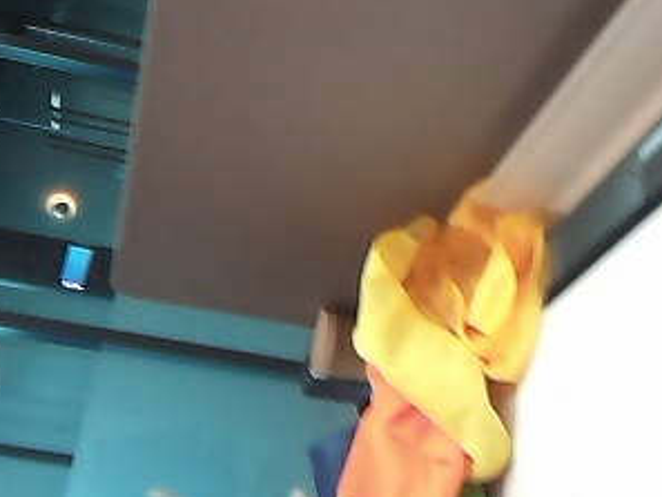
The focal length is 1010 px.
Prompt: From the camera's point of view, which is nearer: the point at (x=420, y=308) or the point at (x=21, y=14)?
Response: point at (x=420, y=308)

Prompt: Between the point at (x=502, y=422) and the point at (x=197, y=5), what's closest to the camera?
Response: point at (x=197, y=5)

Prompt: closest to cam between the point at (x=658, y=342) and the point at (x=157, y=90)?
Response: point at (x=658, y=342)

Prompt: How far away does the point at (x=150, y=415) sit from the point where this was shot (meters)? No need to be exact. Just the number.
Response: 3.14

Prompt: Say how far the point at (x=197, y=5) is from the point at (x=420, y=308). In meters, please. No need to be exact. Just the number.
Response: 0.32

Prompt: Estimate the distance that separates the point at (x=502, y=422) and the point at (x=150, y=415). In meters, please. No need to be exact. Just the number.
Response: 2.44

